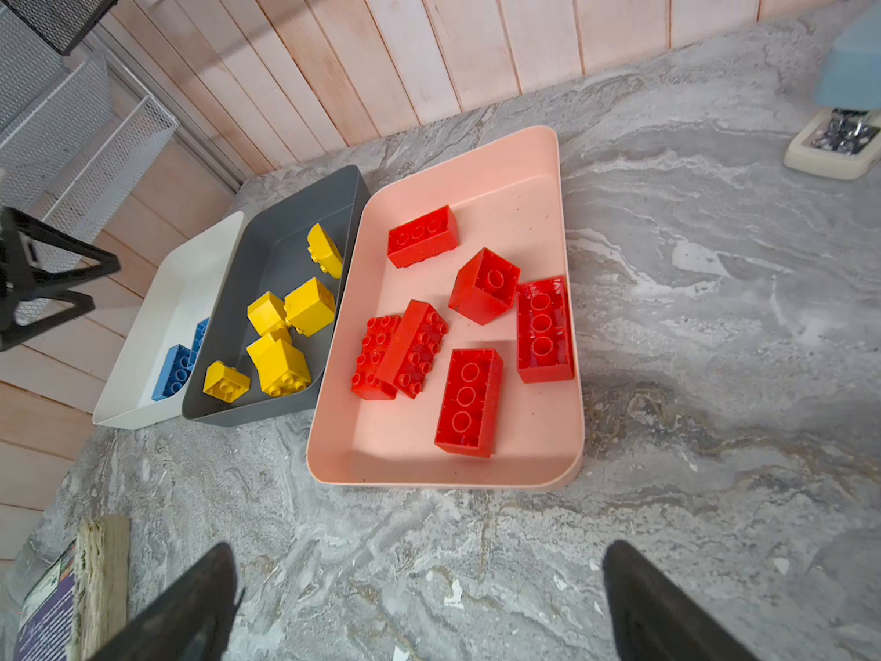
- Which has fewer pixel columns between it and the image's left edge: the blue stapler or the yellow lego seen at [312, 306]?
- The yellow lego.
- Suppose a radar at the camera lens pinged once. Would the echo off the yellow lego seen at [312, 306] arrive after the echo off the blue stapler?
- Yes.
- If a gripper meant to grasp the leftmost of the blue stapler or the yellow lego seen at [312, 306] in the image slipped onto the other one, which did it end up grasping?
- The blue stapler.
- Considering only the yellow lego seen at [312, 306] and the blue stapler, is the blue stapler in the foreground or the background?
- The foreground.
